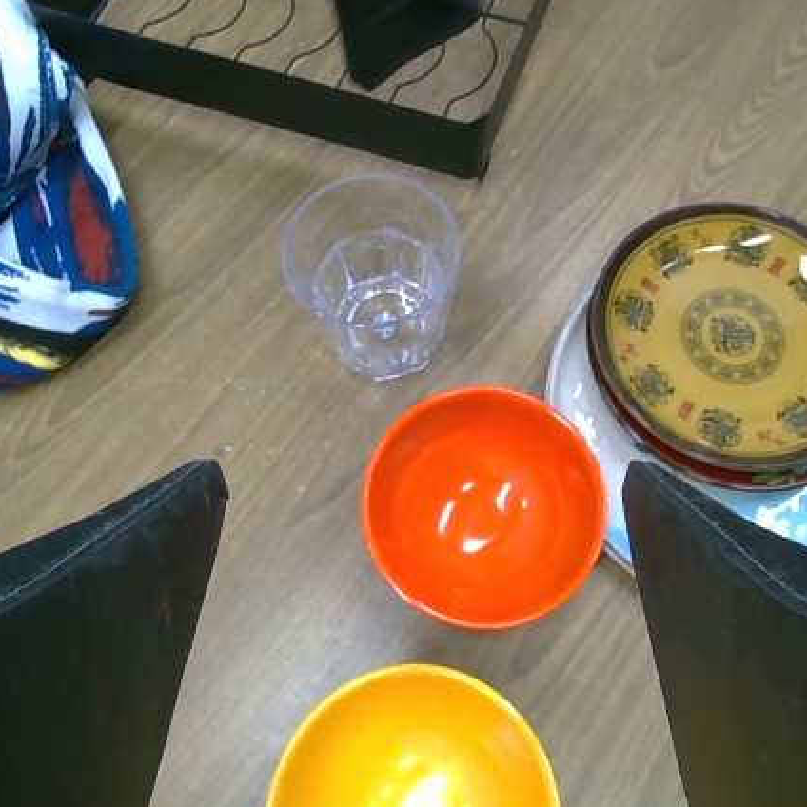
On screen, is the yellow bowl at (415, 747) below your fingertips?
Yes.
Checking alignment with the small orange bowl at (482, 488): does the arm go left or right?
Looks like right.
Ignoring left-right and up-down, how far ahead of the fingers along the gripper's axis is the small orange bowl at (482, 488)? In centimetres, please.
The small orange bowl at (482, 488): 12 cm.
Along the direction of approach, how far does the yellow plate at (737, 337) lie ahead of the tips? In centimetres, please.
19 cm or so.
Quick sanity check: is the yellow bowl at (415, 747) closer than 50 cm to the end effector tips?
yes
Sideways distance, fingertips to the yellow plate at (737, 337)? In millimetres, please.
Maybe 158 mm right.
